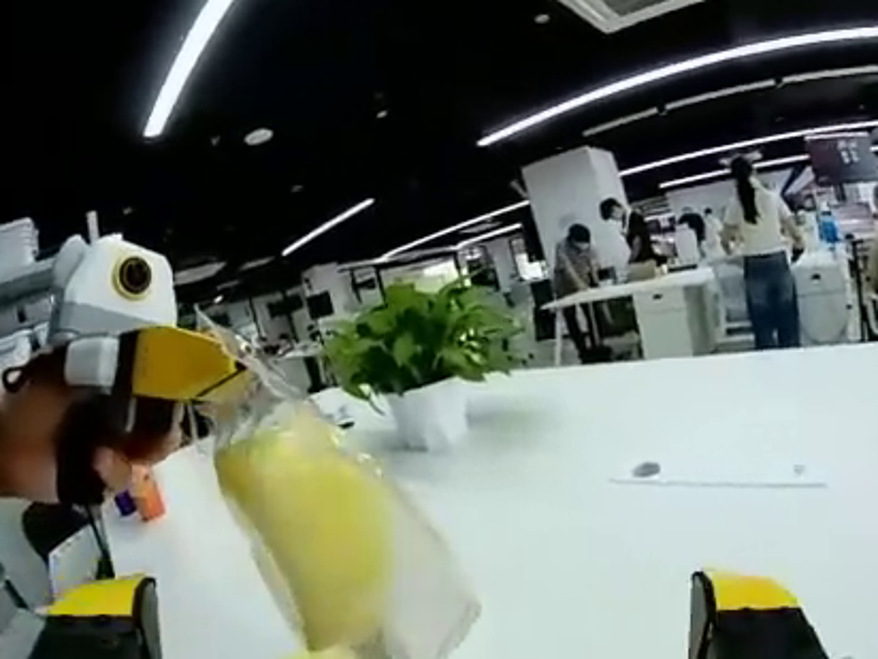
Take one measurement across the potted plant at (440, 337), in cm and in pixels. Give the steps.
True size ≈ 28.0 cm
Edge pixels: (386, 398), (483, 290)
Size in pixels = √((483 - 386)² + (398 - 290)²) = 145 px
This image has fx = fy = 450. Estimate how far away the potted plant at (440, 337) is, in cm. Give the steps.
Distance from the camera = focal length × true size / size in pixels = 450 × 28.0 / 145 = 86.9 cm
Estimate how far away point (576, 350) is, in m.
4.304
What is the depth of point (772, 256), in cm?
193.8
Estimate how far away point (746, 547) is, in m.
0.327
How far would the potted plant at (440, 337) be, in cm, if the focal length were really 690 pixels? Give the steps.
Distance from the camera = focal length × true size / size in pixels = 690 × 28.0 / 145 = 133.2 cm
